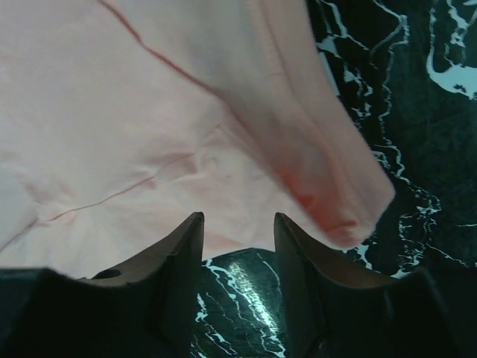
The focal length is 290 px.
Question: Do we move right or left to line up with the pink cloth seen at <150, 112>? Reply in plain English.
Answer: The side of the gripper that the pink cloth seen at <150, 112> is on is the left.

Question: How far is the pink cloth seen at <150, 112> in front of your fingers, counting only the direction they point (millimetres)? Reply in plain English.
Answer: The forward distance from the fingertips along the gripper's pointing direction to the pink cloth seen at <150, 112> is 84 mm.

